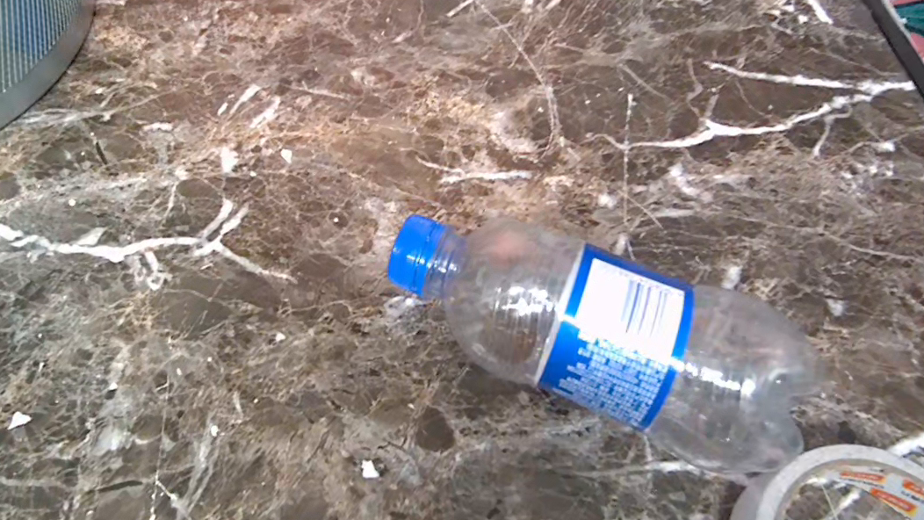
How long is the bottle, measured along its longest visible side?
14.8 cm
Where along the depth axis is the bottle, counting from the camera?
20.1 cm
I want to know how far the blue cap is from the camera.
23.7 cm
